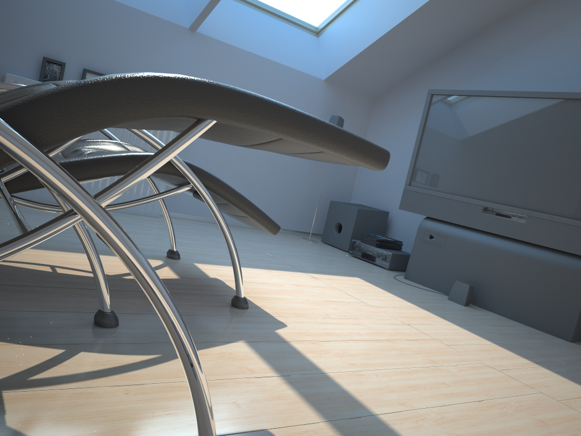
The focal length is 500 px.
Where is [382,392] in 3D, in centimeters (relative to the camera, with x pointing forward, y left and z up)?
(154, -28, -53)

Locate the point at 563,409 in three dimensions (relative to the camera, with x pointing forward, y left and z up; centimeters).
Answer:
(175, -95, -67)

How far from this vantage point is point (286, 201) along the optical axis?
480 cm

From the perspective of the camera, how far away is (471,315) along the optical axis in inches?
118

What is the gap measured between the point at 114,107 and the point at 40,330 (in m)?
0.93

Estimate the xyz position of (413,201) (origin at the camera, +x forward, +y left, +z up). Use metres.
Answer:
(3.86, -0.94, 0.12)

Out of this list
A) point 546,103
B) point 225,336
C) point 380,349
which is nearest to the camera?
point 225,336

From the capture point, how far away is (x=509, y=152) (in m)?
3.34

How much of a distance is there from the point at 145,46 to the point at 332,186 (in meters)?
2.21

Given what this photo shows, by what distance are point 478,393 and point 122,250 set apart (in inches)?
55.7

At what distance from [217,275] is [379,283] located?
1276mm

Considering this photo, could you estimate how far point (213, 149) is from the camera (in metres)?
4.28

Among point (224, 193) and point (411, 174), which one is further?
point (411, 174)

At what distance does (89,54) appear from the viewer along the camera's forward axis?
3.60 metres

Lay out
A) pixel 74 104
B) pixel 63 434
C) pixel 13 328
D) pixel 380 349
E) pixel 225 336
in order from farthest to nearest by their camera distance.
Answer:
pixel 380 349, pixel 225 336, pixel 13 328, pixel 63 434, pixel 74 104

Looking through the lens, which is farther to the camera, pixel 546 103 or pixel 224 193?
pixel 546 103

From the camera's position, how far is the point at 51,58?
3.47m

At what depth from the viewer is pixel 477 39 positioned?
4239mm

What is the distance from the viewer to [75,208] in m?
0.72

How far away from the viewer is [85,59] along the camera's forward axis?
3.59 metres

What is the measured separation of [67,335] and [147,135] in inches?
27.4

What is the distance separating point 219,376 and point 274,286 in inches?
47.5

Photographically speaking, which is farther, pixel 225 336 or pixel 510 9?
pixel 510 9
